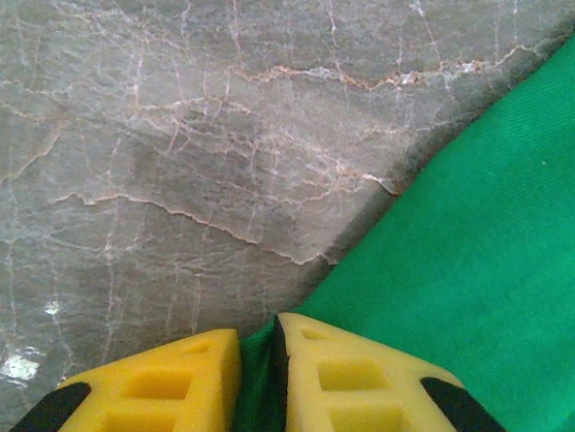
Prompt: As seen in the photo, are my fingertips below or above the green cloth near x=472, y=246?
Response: Below

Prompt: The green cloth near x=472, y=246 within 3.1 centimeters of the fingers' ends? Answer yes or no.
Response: No

